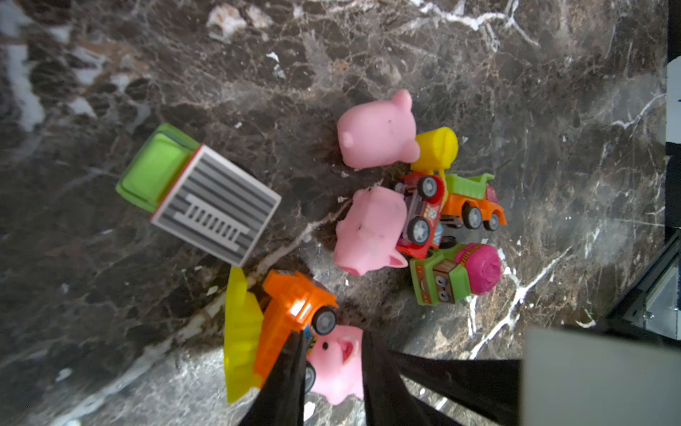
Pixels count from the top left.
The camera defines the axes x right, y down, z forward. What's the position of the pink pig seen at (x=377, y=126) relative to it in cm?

(2.0, -3.6, 11.3)

